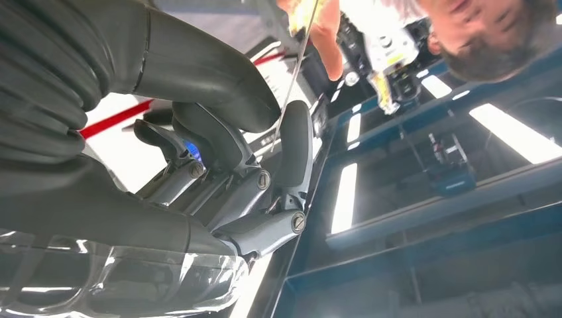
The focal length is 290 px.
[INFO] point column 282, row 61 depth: 4.0 m
